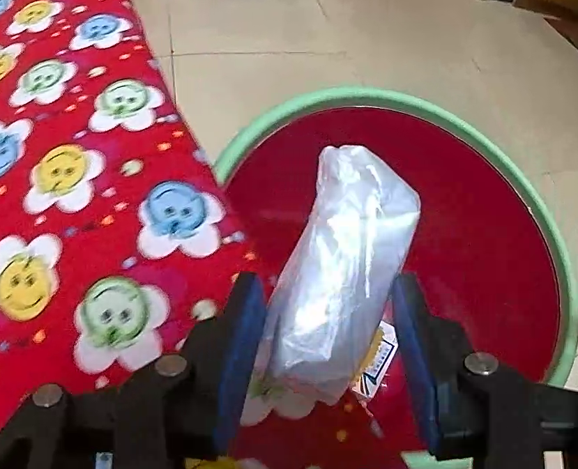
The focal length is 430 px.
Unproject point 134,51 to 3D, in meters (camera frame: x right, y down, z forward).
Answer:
(-0.093, -0.103, 0.224)

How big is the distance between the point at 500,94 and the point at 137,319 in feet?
4.590

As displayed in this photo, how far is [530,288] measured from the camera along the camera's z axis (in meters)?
0.269

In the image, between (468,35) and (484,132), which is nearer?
(484,132)

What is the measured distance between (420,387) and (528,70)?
1.691 meters

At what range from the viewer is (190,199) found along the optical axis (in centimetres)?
18.3

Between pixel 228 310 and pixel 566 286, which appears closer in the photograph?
pixel 228 310

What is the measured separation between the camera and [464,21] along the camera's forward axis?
1.435 meters

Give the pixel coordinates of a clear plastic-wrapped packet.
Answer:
[351,244]

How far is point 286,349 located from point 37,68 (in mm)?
212

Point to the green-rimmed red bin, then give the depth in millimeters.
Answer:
(542, 216), 260 millimeters

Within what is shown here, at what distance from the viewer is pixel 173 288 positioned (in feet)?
0.532

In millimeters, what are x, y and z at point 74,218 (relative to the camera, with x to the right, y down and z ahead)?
(-91, -4, 167)

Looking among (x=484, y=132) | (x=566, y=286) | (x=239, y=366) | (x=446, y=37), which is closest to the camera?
(x=239, y=366)

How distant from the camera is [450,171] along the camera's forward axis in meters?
0.310

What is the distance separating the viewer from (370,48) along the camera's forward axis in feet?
3.946

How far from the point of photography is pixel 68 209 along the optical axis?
0.168 metres

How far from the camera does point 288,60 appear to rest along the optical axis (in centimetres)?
110.2

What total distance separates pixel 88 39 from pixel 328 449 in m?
0.251
